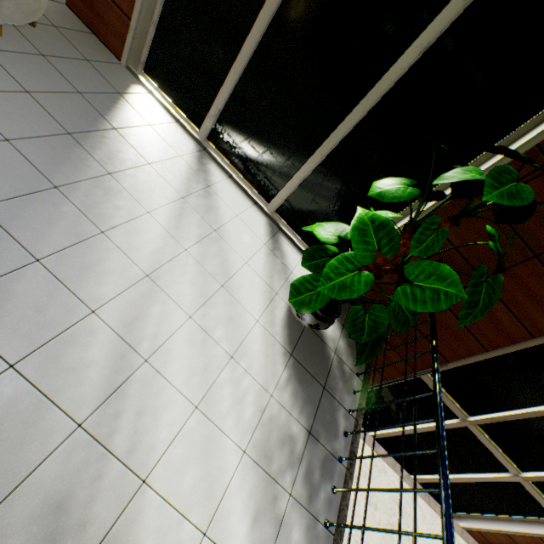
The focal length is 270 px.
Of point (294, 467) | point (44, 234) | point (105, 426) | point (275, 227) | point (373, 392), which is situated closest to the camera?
point (105, 426)

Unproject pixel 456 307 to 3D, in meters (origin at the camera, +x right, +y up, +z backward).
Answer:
(2.30, -0.44, -3.39)

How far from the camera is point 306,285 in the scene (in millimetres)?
2416

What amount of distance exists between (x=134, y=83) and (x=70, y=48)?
688mm

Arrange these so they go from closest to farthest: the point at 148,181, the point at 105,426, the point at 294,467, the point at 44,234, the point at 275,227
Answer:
the point at 105,426 < the point at 44,234 < the point at 294,467 < the point at 148,181 < the point at 275,227

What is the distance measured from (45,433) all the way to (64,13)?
474 centimetres

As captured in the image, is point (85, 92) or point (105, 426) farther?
point (85, 92)

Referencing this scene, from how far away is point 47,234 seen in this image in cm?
198

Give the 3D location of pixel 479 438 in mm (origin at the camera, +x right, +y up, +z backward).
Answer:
(3417, -2733, -4473)

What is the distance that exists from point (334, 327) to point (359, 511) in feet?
10.9

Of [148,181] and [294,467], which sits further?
[148,181]

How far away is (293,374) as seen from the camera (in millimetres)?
2701

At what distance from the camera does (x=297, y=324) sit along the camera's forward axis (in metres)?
3.10

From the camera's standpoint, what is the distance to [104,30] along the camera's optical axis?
3469 mm

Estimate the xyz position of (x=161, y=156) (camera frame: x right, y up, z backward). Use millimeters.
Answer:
(-1280, 1329, -3139)

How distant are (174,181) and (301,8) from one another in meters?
2.16

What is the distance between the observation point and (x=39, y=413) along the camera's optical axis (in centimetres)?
149

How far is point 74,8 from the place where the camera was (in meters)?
3.48

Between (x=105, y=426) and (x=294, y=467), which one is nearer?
(x=105, y=426)

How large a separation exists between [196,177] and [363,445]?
3.36 metres

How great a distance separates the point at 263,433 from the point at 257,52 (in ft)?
12.7

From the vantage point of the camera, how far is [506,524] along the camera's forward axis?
5.13 meters

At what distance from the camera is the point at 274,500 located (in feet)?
6.55
